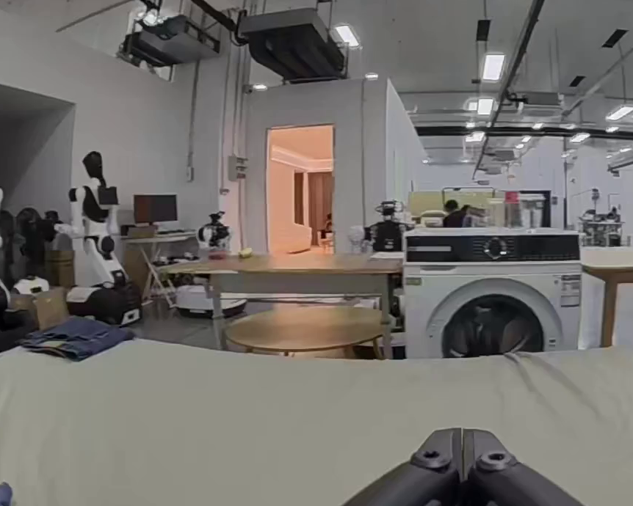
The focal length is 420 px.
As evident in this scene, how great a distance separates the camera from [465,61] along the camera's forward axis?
785.7 centimetres

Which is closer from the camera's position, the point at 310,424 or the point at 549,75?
the point at 310,424

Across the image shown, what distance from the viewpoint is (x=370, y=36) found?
8509 mm

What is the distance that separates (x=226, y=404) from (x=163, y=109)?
615.7 centimetres

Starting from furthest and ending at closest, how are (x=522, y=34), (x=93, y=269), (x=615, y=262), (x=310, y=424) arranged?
(x=522, y=34) → (x=93, y=269) → (x=615, y=262) → (x=310, y=424)

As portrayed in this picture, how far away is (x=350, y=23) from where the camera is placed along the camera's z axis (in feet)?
26.589

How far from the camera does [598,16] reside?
6222 millimetres

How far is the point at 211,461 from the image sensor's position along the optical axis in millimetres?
542

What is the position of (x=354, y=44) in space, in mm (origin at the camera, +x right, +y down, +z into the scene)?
(585, -4571, 8532)

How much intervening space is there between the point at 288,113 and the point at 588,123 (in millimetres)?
5928

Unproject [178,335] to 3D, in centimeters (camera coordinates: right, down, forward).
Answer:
(-119.2, 66.8, 344.1)

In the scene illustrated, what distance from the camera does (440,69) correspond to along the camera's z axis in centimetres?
809.1

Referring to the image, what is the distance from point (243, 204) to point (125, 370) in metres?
6.036

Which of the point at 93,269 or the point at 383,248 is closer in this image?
the point at 383,248

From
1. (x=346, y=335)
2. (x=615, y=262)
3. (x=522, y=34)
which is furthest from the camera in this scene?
(x=522, y=34)

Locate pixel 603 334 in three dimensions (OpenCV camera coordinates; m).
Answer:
(0.941, 0.286, 1.145)

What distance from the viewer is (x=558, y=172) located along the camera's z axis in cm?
675.8

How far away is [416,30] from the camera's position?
8.105 meters

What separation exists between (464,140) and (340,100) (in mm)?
2911

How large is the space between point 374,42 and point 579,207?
5.687 metres

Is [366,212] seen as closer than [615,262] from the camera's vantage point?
No

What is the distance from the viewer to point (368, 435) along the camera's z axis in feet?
1.929

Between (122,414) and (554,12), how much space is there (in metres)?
9.172
